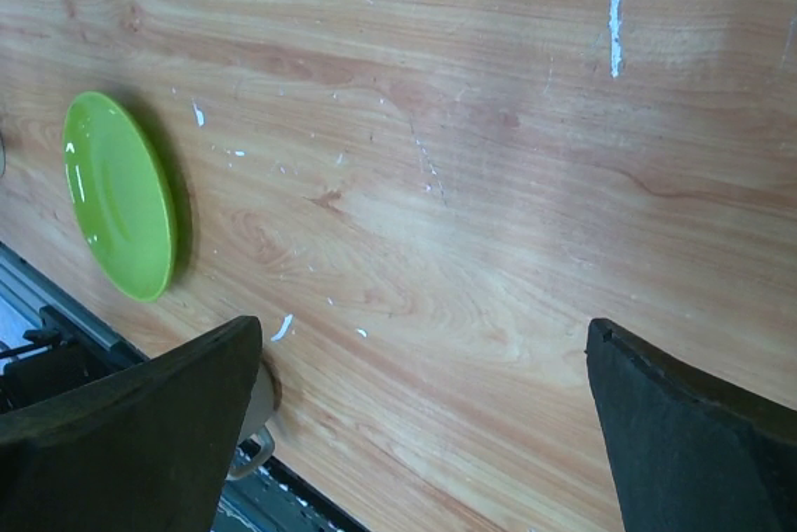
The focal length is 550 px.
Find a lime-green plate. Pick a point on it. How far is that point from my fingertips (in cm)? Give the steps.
Where the fingertips would meet: pixel (421, 332), depth ≈ 14.9 cm
Lime-green plate: pixel (114, 171), depth ≈ 39.9 cm
Forward = object depth - fingertip depth = 39.9 - 14.9 = 25.0 cm
Right of the fingertips ≈ -23.8 cm
Down from the fingertips ≈ -8.4 cm
Straight-line distance = √(forward² + right² + down²) = √(25.0² + (-23.8)² + (-8.4)²) = 35.5 cm
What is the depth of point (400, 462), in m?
0.300
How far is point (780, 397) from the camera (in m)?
0.174
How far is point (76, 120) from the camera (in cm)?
39.3
